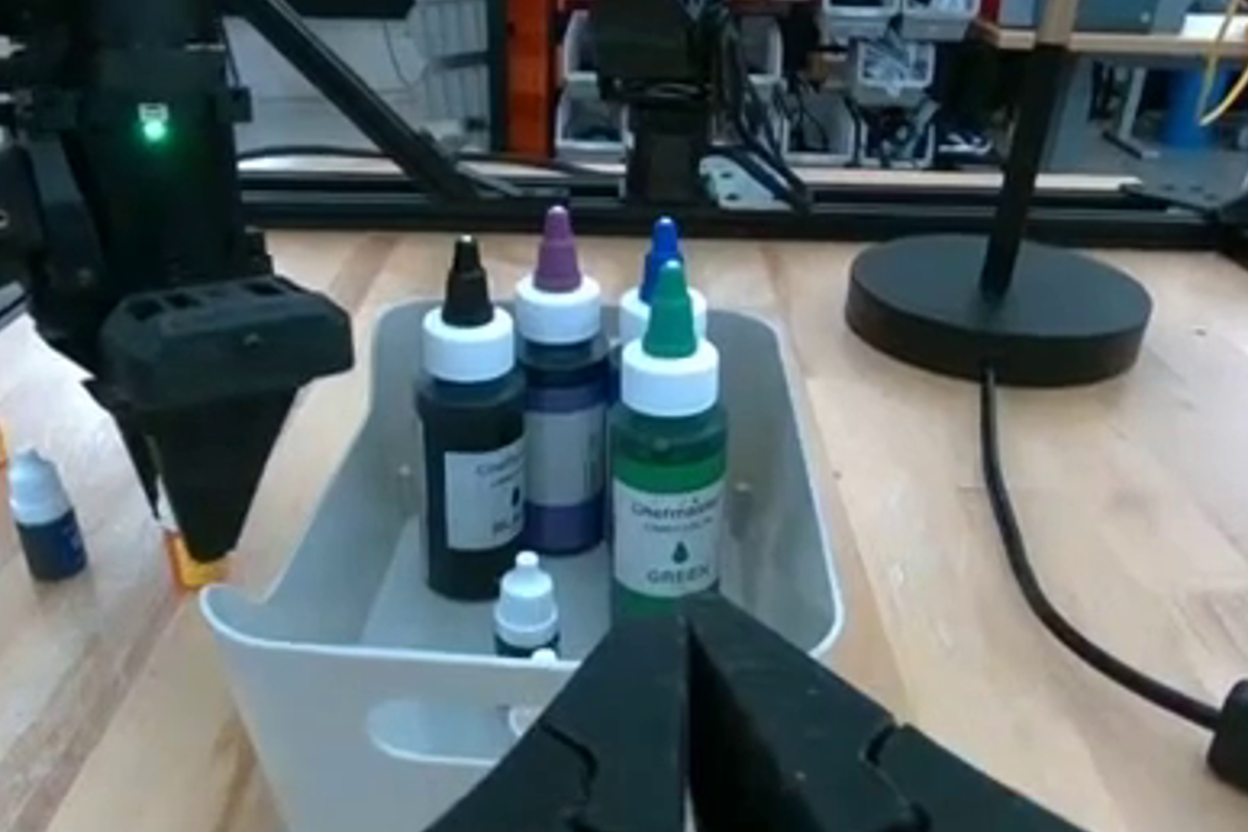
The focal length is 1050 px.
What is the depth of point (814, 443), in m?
0.454
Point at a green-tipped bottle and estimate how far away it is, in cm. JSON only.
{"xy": [672, 414], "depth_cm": 29.0}
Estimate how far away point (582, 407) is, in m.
0.341
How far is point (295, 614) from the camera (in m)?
0.276
